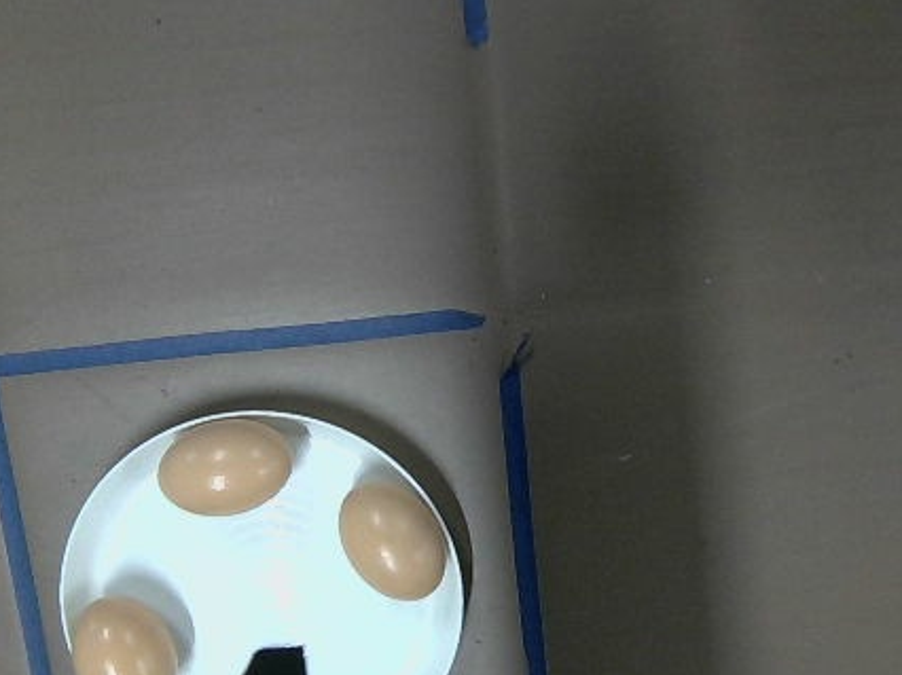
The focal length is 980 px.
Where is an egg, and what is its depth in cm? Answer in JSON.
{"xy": [225, 466], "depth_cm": 41.6}
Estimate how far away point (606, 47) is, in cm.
42.3
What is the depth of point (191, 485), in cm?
41.9
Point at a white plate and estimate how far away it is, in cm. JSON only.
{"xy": [257, 578], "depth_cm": 45.8}
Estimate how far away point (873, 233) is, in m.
0.439
